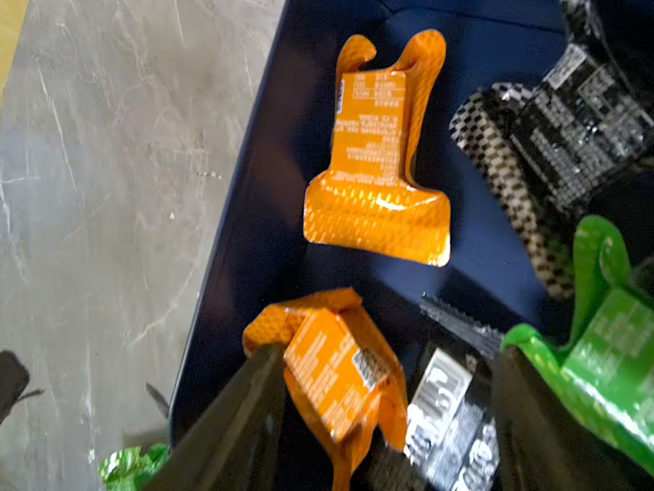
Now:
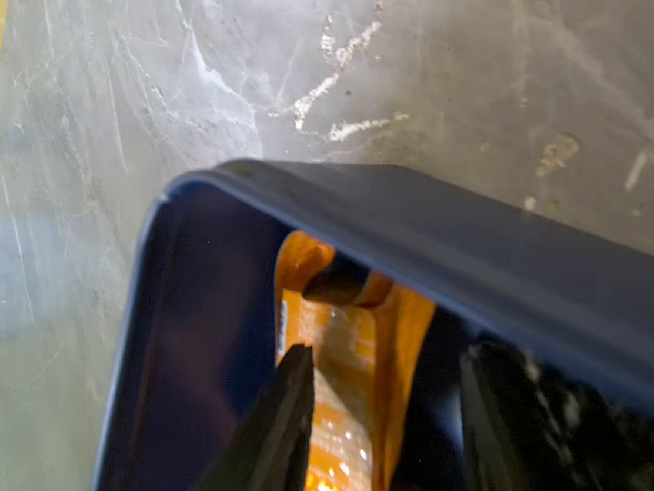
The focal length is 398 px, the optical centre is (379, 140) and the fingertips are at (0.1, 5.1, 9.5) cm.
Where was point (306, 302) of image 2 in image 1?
[359, 76]
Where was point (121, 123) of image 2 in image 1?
[181, 9]
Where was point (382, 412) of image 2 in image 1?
[406, 131]
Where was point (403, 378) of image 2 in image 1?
[417, 119]
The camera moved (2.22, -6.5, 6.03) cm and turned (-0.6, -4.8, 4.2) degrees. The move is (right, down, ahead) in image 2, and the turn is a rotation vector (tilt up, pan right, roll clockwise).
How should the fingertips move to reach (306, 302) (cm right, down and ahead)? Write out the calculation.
In image 1: (359, 76)
Lens distortion: small
With the camera's turn undone = (359, 76) rotated by (0.6, 4.8, -4.2) degrees = (388, 72)
Shift in y = 72 - 302 = -230 px
Pixels from centre = 72 - 140 = -68 px
Depth = (focal length * move down - pixels from centre * move ahead) / shift = (398 * (-6.5) - (-68) * 6.03) / (-230) = (-2587 - (-410.04)) / (-230) = -2176.96 / (-230) = 9.5 cm
Right of the camera ~ -1.8 cm
Down from the camera ~ 3.6 cm
From the fingertips = (right, down, depth) - fingertips = (-1.8, 3.6, 9.5) - (0.1, 5.1, 9.5) = (-1.9, -1.5, 0.0) cm
Between the fingers? maybe
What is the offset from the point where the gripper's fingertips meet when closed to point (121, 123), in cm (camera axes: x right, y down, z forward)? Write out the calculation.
In image 1: (181, 9)
Lens distortion: small, but non-square pixels can throw off triangulation
Depth by eye ~ 20.6 cm
Right of the camera = (x - centre x) * depth / focal length = (121 - 379) * 20.6 / 398 = -13.4 cm
Down from the camera = (y - centre y) * depth / focal length = (123 - 140) * 20.6 / 398 = -0.9 cm
From the fingertips = (right, down, depth) - fingertips = (-13.4, -0.9, 20.6) - (0.1, 5.1, 9.5) = (-13.5, -6.0, 11.1) cm
Between the fingers? no
